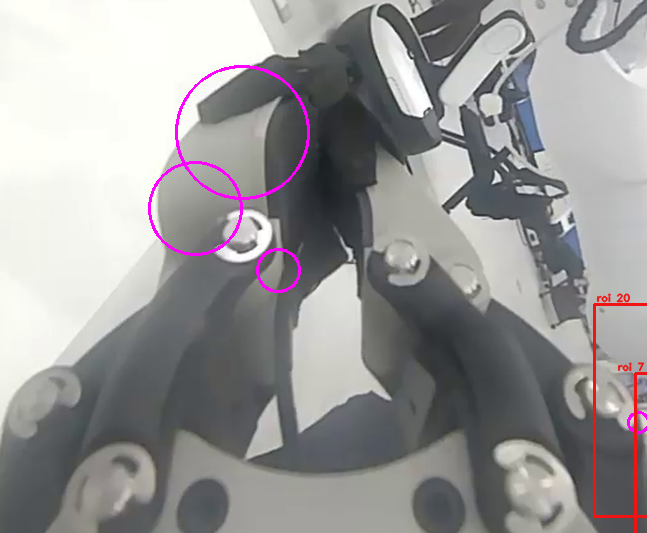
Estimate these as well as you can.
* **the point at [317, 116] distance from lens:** 13 cm
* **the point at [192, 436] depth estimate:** 8 cm
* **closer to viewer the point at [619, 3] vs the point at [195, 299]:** The point at [195, 299]
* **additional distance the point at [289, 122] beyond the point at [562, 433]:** 4 cm
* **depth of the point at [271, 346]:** 10 cm
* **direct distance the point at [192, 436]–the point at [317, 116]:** 8 cm
